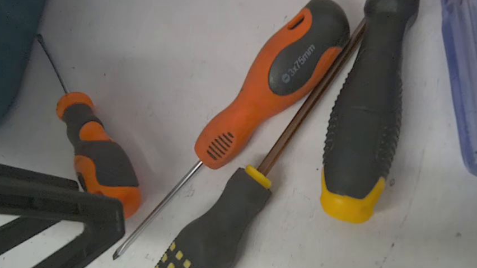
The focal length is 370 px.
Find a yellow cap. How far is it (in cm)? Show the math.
Pixel: (346, 208)
Edges: (321, 197), (377, 201)
Span in the image = √((377 − 321)² + (201 − 197)²) = 56 px
Actual span ≈ 1.9 cm
Depth = focal length × actual span ÷ span in the image = 370 × 1.9 ÷ 56 = 12.6 cm
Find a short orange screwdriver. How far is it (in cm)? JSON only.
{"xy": [294, 59], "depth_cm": 15.0}
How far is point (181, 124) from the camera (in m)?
0.19
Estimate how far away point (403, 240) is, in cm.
13.9
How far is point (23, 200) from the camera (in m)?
0.12
